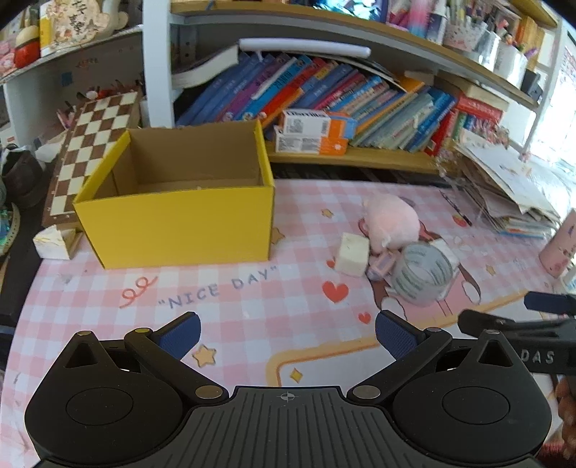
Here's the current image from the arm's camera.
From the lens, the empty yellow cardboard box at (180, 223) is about 0.284 m away.
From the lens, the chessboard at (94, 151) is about 0.346 m away.
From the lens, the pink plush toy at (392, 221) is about 0.348 m away.
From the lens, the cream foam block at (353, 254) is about 0.342 m away.
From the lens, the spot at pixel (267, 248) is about 0.339 m away.
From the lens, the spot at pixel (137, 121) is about 0.415 m away.
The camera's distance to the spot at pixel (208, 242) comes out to 0.312 m.
